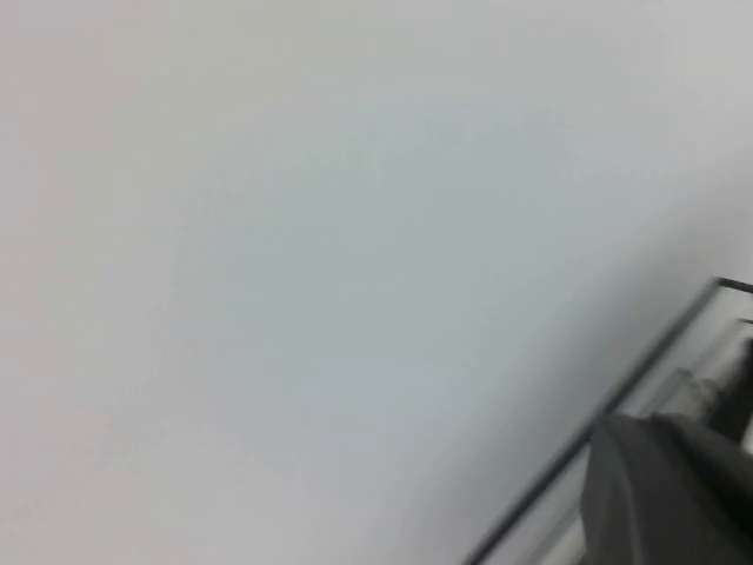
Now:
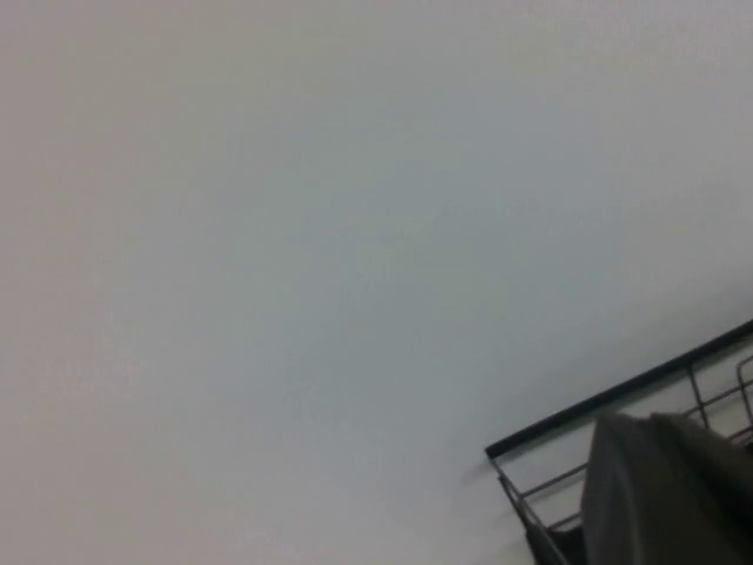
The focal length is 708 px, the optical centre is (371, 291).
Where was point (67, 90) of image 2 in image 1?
out of view
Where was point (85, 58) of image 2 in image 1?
out of view
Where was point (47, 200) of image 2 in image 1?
out of view
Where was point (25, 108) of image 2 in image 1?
out of view
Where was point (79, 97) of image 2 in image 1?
out of view
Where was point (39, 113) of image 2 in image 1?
out of view
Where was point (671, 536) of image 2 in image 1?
on the gripper
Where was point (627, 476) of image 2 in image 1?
on the gripper
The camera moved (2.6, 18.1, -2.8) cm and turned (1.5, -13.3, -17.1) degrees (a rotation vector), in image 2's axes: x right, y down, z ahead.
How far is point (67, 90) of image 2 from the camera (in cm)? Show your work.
Same point in image 1: out of view, so can't triangulate
Estimated depth ≈ 42.5 cm
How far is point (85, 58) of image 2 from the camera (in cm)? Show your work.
Same point in image 1: out of view, so can't triangulate
Estimated depth ≈ 42.3 cm
